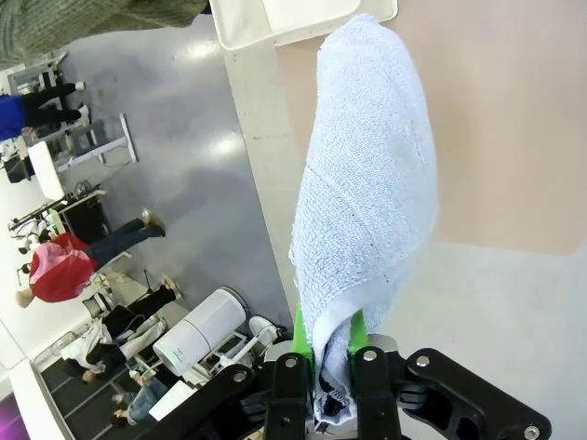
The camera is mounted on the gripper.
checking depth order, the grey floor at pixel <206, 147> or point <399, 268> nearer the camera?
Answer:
point <399, 268>
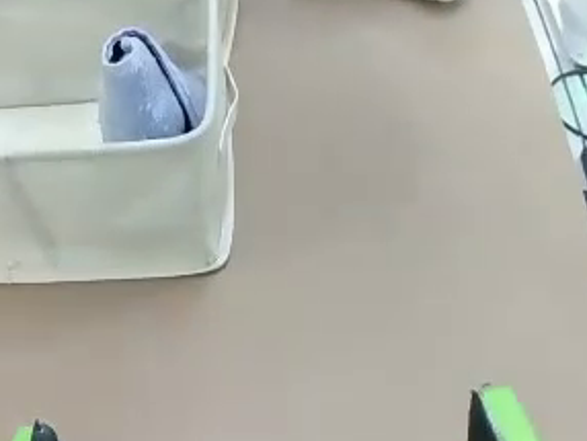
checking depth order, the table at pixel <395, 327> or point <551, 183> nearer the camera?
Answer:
table at pixel <395, 327>
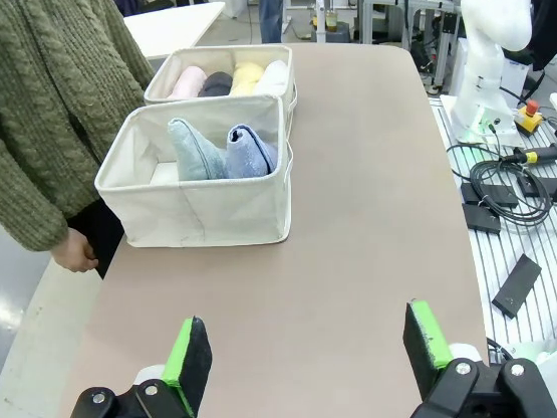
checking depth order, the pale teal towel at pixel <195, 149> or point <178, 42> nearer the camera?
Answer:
pale teal towel at pixel <195, 149>
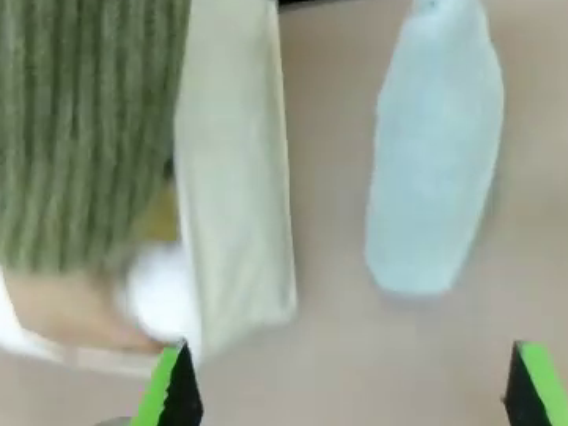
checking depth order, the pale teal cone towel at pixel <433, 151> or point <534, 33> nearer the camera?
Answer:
pale teal cone towel at pixel <433, 151>
